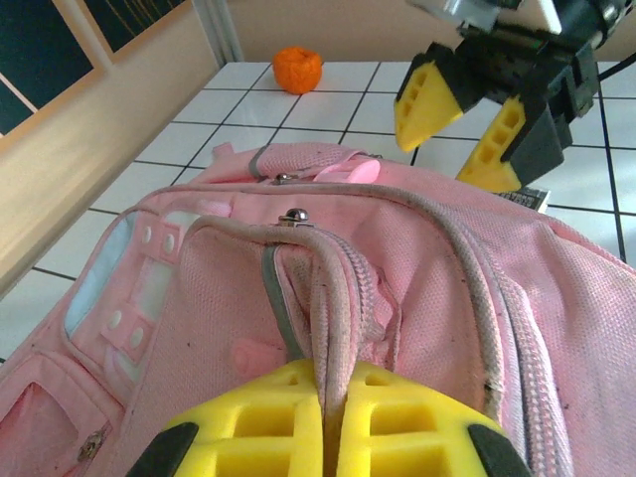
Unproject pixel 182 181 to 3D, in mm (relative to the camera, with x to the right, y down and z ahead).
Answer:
(-178, -79, 521)

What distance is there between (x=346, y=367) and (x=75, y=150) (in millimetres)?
580

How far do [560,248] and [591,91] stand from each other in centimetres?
17.7

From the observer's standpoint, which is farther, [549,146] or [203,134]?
[203,134]

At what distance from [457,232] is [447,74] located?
0.218 metres

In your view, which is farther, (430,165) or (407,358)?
(430,165)

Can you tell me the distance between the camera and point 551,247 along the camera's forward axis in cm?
11.5

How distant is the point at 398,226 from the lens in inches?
4.73

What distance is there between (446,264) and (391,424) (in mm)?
47

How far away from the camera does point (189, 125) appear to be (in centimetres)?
61.6

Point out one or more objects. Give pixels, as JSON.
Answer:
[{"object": "backpack", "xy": [200, 328]}]

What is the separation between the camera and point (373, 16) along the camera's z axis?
0.639 metres

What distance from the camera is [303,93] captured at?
2.017 feet

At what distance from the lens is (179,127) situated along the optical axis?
2.025 feet

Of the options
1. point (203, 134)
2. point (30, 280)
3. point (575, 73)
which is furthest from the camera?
point (203, 134)

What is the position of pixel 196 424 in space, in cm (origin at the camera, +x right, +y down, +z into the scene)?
(-2.0, 3.0, 6.5)

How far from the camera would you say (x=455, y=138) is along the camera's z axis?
0.478m

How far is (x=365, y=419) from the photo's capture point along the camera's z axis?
6.7cm
